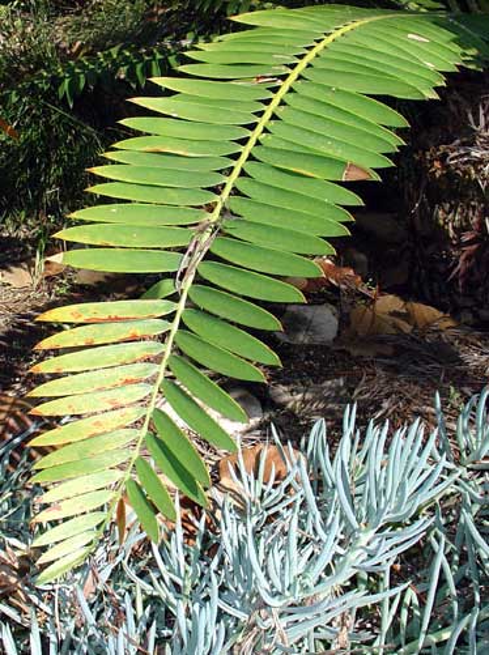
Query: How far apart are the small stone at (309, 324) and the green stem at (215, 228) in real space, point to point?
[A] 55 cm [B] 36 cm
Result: A
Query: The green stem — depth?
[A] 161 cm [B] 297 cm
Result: A
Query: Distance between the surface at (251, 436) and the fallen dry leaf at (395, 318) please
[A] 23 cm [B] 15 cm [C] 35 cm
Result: C
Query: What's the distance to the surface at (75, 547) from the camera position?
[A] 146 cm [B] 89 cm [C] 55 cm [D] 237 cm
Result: A
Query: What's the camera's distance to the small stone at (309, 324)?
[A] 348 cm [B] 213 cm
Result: B
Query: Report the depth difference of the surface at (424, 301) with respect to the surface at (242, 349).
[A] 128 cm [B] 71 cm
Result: B
